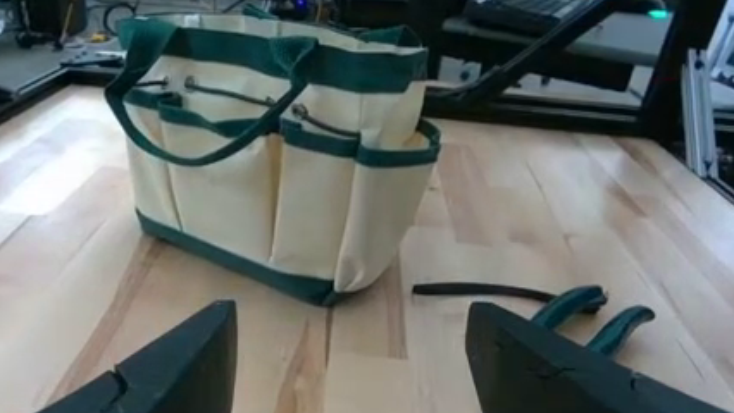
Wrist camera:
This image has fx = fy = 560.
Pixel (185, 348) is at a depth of 0.080 m.
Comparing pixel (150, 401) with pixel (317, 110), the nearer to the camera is pixel (150, 401).
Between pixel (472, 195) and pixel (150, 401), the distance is 0.469 m.
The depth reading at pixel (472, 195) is 0.515 m.
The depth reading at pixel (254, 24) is 0.322 m.
